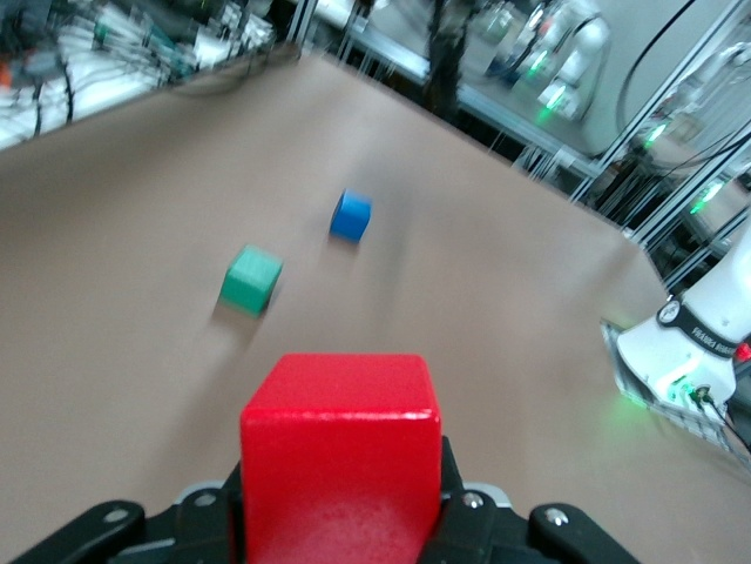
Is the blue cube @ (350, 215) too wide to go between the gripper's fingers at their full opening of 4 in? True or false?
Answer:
false
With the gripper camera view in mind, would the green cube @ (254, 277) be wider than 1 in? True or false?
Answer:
true
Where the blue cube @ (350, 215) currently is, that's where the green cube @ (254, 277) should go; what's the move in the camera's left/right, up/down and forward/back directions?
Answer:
right: 3.7 in; up: 3.8 in; forward: 7.4 in
